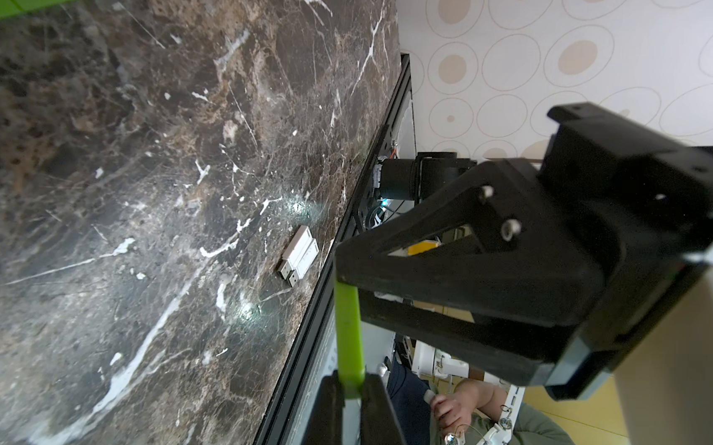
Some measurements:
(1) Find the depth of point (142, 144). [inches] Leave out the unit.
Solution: 5.5
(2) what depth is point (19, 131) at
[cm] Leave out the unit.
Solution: 10.1
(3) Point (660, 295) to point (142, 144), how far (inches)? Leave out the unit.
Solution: 8.3
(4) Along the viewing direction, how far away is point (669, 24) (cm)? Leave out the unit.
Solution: 48.0
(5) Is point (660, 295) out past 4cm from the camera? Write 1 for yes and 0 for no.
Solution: 1
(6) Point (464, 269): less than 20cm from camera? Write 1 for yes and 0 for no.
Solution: 1
